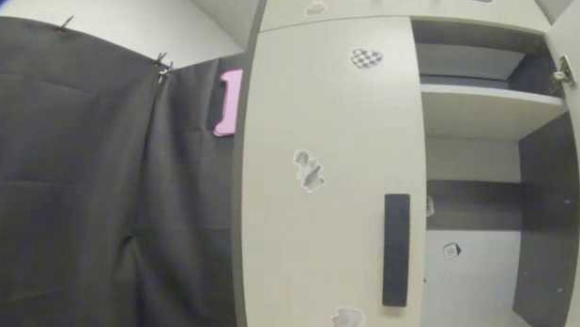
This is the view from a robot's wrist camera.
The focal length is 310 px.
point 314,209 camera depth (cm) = 40
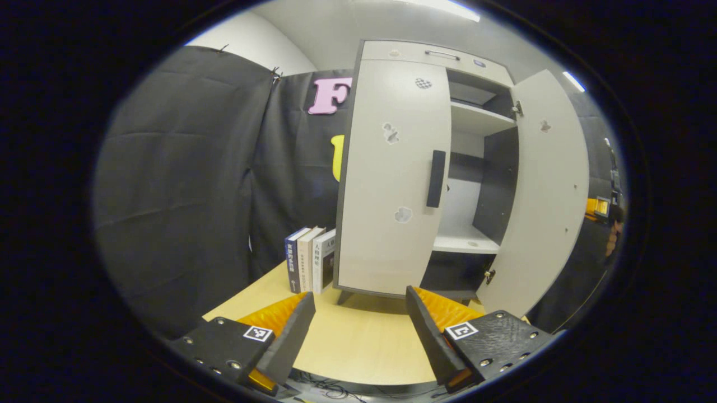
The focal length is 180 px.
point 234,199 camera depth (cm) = 82
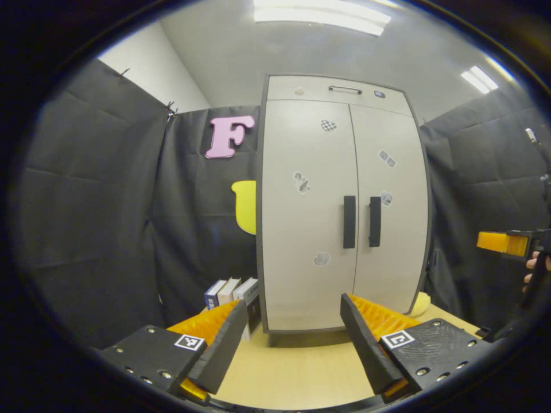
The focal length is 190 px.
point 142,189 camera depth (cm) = 81
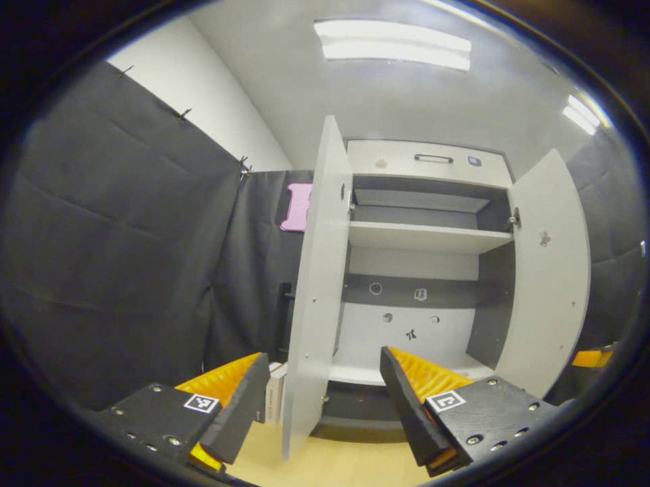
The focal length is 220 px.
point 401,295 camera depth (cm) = 69
